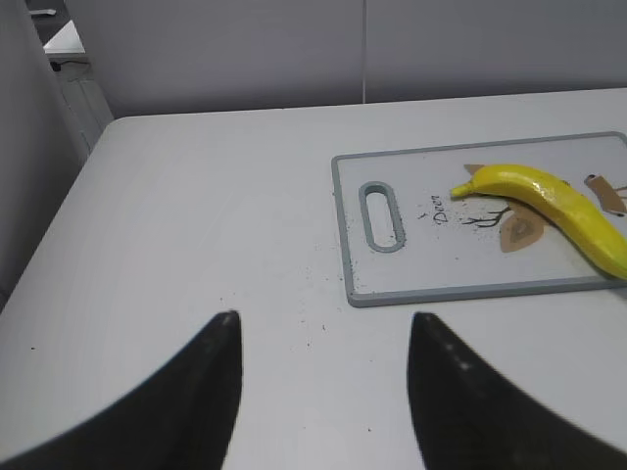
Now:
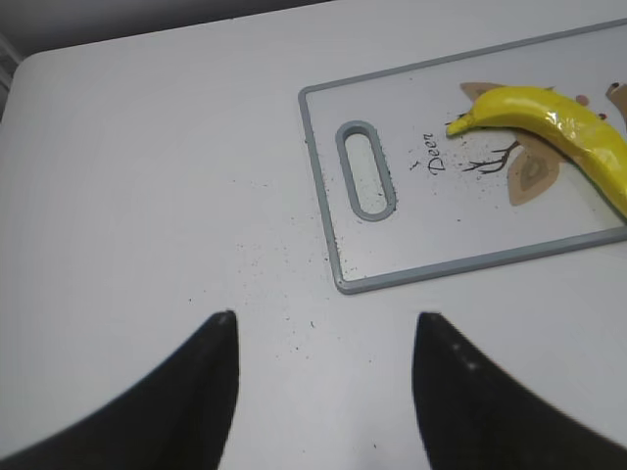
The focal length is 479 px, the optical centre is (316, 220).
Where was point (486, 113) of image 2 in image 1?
[483, 181]
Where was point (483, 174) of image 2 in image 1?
[479, 228]
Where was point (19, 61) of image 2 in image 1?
[110, 121]
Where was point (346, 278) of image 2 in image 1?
[357, 292]
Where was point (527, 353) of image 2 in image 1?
[512, 367]
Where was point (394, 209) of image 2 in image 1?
[402, 245]
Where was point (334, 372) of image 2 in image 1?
[339, 366]
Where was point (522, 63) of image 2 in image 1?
[515, 155]
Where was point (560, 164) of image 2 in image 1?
[545, 227]
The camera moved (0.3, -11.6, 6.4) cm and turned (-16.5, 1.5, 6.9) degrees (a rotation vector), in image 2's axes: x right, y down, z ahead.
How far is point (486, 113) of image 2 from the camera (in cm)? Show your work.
Match in image 1: (483, 181)
Lens distortion: small
Without the rotation = (483, 181) rotated by (16.5, -1.5, -6.9) degrees = (466, 15)
Disparity in y = 15 - 113 = -98 px
Pixels from centre = 15 - 220 = -205 px
Depth = (focal length × move down - pixels from centre × move ahead) / disparity = (479 × (-11.6) - (-205) × 6.4) / (-98) = (-5556.4 - (-1312)) / (-98) = -4244.4 / (-98) = 43.3 cm
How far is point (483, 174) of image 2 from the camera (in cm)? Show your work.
Match in image 1: (479, 228)
Lens distortion: small
Without the rotation = (479, 228) rotated by (16.5, -1.5, -6.9) degrees = (463, 68)
Disparity in y = 68 - 174 = -106 px
Pixels from centre = 68 - 220 = -152 px
Depth = (focal length × move down - pixels from centre × move ahead) / disparity = (479 × (-11.6) - (-152) × 6.4) / (-106) = (-5556.4 - (-972.8)) / (-106) = -4583.6 / (-106) = 43.2 cm
